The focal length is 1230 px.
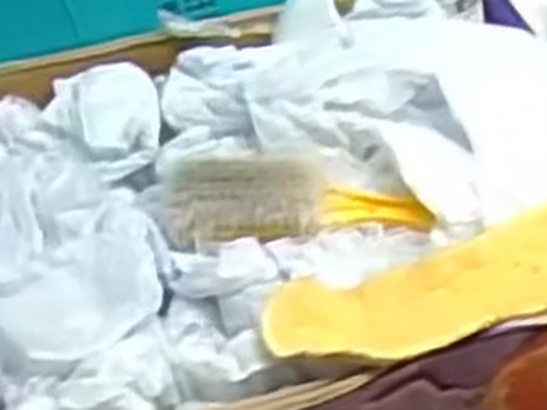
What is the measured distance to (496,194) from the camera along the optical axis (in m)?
0.688

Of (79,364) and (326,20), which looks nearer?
(79,364)

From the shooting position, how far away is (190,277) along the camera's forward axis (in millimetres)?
711

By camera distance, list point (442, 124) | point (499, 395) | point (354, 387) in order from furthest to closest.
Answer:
point (442, 124) > point (499, 395) > point (354, 387)

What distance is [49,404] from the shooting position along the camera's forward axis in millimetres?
616

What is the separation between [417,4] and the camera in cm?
82.7

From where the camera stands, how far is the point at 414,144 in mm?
718

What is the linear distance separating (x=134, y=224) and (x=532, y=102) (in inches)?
9.56

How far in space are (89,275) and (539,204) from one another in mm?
256

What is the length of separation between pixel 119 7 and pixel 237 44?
80 mm

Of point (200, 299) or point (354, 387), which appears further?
point (200, 299)

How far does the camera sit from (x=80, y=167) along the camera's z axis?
766 mm

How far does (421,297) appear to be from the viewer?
653 millimetres

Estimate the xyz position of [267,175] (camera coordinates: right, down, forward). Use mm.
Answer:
(-3, -17, 712)

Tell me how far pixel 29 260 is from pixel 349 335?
0.628 feet

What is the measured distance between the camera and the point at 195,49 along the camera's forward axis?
2.664 feet

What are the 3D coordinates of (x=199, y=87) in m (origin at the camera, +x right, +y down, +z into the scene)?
(-0.047, -0.075, 0.796)

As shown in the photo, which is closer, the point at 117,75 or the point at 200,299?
the point at 200,299

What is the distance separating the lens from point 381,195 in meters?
0.741

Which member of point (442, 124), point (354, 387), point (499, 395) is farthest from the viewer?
point (442, 124)

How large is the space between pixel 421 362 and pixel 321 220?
126 millimetres

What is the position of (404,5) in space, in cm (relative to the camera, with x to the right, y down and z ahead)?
(8.8, -13.4, 82.7)

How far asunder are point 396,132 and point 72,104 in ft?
0.700
